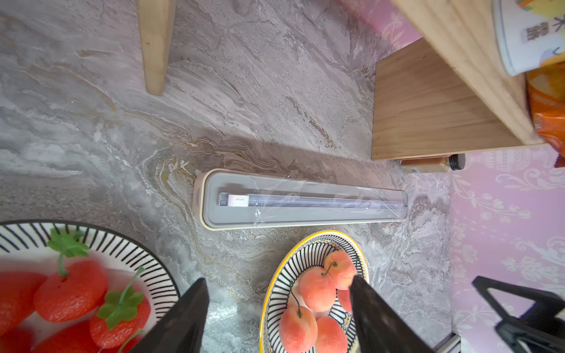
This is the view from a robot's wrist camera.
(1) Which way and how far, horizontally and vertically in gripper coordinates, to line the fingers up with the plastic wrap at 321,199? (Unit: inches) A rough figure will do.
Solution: 2 in to the right, 2 in down
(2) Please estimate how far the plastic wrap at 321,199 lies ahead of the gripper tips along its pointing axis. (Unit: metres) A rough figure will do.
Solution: 0.14 m
